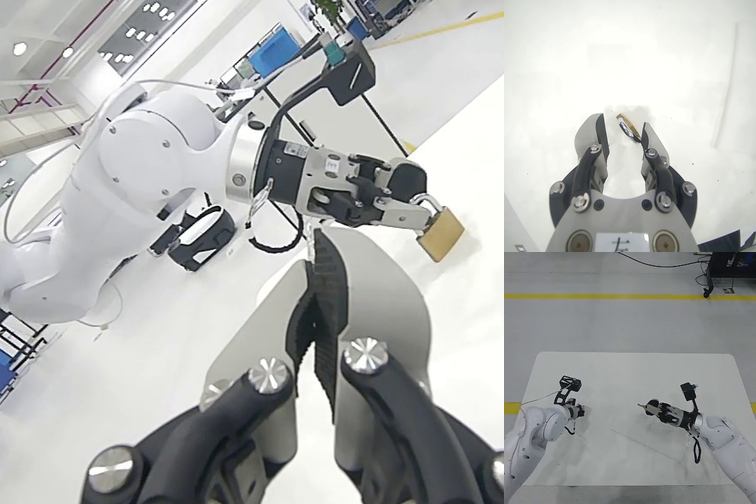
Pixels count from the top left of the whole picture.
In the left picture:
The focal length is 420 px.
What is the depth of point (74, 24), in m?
5.707
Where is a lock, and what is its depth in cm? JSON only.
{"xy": [443, 235], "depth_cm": 40.6}
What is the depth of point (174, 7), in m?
5.905
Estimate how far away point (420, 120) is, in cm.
278.9
